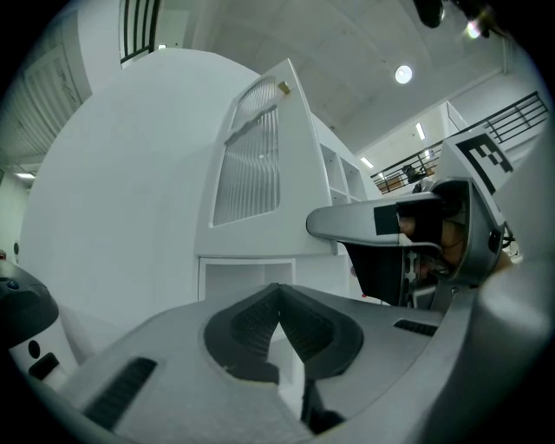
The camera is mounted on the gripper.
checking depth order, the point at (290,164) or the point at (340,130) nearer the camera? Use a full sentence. The point at (290,164) and the point at (340,130) differ in depth, and the closer of them is the point at (290,164).
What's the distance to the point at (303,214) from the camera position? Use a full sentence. The point at (303,214) appears at a camera distance of 14.2 cm.
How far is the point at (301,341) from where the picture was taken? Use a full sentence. Seen from the camera, the point at (301,341) lies at a depth of 7.5 cm.
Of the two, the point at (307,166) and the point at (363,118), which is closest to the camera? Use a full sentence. In the comparison between the point at (307,166) and the point at (363,118), the closer to the camera is the point at (307,166).
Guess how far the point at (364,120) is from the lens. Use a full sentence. The distance from the camera to the point at (364,120) is 357.3 cm.
